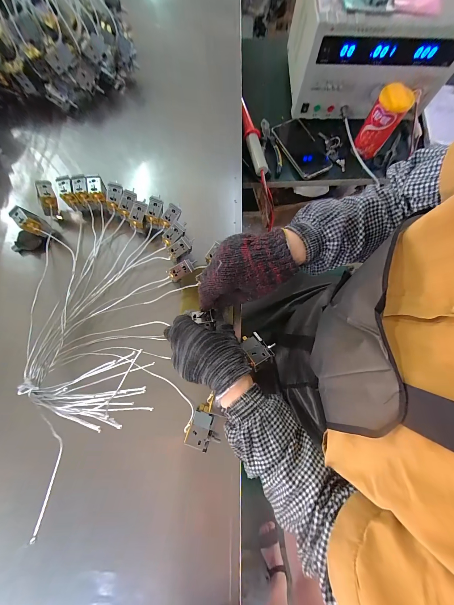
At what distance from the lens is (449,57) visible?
47.1cm

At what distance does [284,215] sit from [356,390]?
22.92 inches

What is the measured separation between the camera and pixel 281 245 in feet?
0.901

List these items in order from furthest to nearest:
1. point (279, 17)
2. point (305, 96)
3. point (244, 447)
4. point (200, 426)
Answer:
point (279, 17)
point (305, 96)
point (200, 426)
point (244, 447)

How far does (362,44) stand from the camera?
45.6cm

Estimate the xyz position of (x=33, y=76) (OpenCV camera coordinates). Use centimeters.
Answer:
(-41.4, -48.3, 49.7)

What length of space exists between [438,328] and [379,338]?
0.040 metres

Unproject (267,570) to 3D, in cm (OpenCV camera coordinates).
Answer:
(16.1, 105.9, 91.9)

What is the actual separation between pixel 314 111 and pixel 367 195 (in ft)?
1.379

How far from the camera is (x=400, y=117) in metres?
0.476

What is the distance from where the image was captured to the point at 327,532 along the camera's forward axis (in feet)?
0.711

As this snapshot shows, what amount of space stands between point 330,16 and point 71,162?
22.64 inches

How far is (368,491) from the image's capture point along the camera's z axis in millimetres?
194

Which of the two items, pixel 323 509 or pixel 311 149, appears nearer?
pixel 323 509

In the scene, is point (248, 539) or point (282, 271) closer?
point (282, 271)

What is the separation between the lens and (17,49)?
18.76 inches

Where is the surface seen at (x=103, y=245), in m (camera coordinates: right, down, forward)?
(-0.240, -0.111, 0.451)

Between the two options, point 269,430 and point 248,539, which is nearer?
point 269,430

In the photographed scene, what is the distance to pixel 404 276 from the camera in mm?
209

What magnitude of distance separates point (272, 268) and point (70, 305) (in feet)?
1.168

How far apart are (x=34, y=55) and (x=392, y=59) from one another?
2.376 feet

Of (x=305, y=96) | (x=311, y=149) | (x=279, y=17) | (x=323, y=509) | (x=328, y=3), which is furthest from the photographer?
(x=279, y=17)

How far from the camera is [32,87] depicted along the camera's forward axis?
49.3 cm
